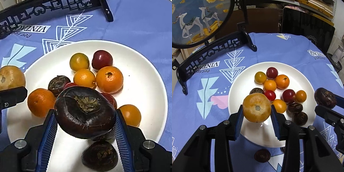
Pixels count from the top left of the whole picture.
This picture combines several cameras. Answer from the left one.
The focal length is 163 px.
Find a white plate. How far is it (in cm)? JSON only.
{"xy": [148, 77], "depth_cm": 24.9}
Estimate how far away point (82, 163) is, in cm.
19.9
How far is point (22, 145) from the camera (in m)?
0.071
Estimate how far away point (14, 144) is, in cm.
7.2
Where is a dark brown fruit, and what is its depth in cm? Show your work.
Pixel: (85, 112)
Endpoints: (55, 103), (114, 123)
Size in pixels = sqrt((114 - 55)^2 + (123 - 103)^2) = 62 px
True size ≈ 4.3 cm
Distance from the camera = focal length * true size / size in pixels = 163 * 4.3 / 62 = 11.3 cm
